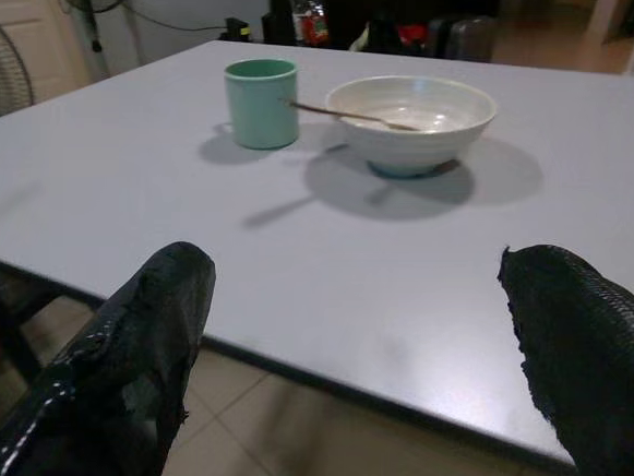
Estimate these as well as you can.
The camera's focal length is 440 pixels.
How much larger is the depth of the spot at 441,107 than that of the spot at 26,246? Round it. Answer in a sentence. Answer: The spot at 441,107 is farther by 9 cm.
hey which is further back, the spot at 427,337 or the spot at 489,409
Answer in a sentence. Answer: The more distant is the spot at 427,337.
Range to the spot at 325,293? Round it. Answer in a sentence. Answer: It's about 29 cm away.
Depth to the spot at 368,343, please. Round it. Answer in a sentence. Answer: It's 26 cm away.
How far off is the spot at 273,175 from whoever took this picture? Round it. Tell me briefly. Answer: Roughly 43 cm from the viewpoint.
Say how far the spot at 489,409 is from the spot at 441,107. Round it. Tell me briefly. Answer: About 32 cm, straight-line.
